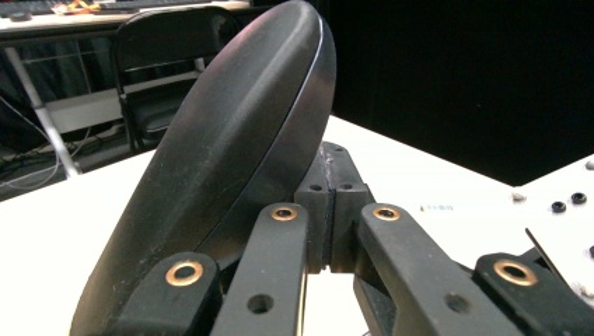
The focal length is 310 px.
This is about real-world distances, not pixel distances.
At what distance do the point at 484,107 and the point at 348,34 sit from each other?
24.05 inches

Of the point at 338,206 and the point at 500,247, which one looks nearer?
the point at 338,206

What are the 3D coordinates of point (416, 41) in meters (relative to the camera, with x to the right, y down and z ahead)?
(0.405, -0.430, 1.024)

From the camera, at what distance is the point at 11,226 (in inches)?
13.27

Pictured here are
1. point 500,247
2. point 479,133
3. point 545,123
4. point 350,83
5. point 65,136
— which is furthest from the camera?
point 65,136

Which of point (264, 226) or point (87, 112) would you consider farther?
point (87, 112)

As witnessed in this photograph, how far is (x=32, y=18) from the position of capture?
1.022 m

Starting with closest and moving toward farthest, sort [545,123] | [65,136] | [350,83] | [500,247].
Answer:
[500,247] < [545,123] < [350,83] < [65,136]

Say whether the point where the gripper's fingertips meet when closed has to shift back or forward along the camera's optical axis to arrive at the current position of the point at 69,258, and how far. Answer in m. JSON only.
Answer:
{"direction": "forward", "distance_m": 0.185}

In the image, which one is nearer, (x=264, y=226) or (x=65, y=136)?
(x=264, y=226)

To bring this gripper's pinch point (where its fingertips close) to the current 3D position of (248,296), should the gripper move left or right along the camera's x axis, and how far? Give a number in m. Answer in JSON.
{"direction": "left", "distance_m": 0.018}

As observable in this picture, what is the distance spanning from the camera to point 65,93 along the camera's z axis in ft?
5.300

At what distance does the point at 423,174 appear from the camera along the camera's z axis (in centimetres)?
40.4

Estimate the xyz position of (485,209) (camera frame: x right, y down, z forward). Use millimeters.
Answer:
(214, 47, 344)

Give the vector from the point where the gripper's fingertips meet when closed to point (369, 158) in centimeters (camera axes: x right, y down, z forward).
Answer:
(9.4, -1.5, 32.7)

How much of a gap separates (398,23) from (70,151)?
1648mm

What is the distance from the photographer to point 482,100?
3.007 feet

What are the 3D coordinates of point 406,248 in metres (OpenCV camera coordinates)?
(0.023, 0.016, 0.062)

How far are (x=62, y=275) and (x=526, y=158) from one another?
1075 millimetres

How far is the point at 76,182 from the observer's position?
405mm

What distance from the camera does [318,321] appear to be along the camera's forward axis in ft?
0.783

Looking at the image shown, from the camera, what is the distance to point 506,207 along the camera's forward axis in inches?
13.56

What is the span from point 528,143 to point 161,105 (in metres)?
1.204

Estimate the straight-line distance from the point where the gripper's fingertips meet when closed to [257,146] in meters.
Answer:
0.040

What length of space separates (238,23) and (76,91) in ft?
3.562

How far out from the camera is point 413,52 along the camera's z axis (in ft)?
3.425
